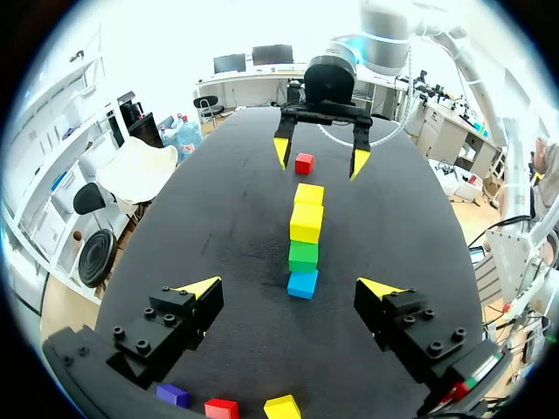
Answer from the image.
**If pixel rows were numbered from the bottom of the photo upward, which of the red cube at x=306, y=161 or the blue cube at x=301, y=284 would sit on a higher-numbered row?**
The red cube

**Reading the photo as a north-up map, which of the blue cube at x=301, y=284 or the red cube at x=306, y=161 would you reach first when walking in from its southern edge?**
The blue cube

